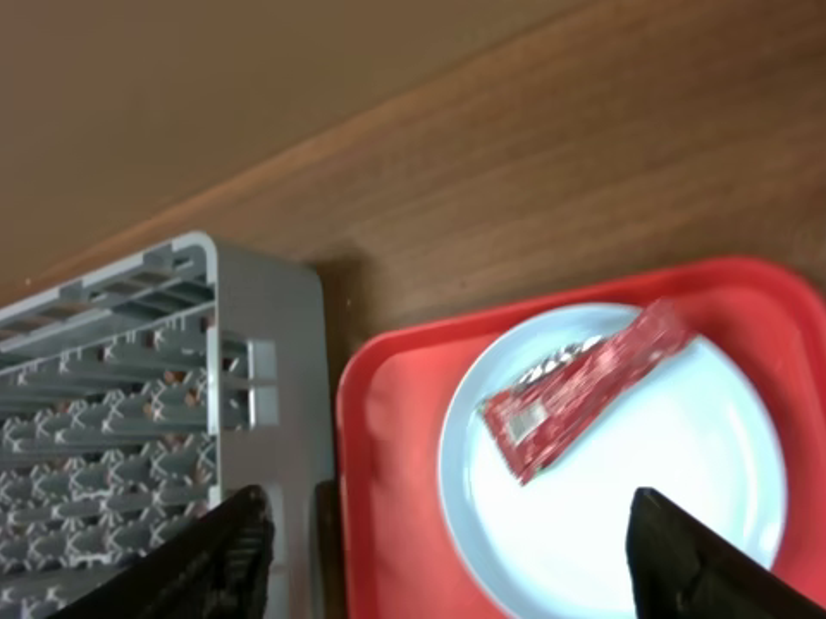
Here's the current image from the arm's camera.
Is the red wrapper at [541, 413] on the left-hand side of the gripper? Answer: No.
Would a person carrying the plate at [682, 439] over to the red wrapper at [541, 413] have to move it toward the right or the left side of the photo? Answer: Left.
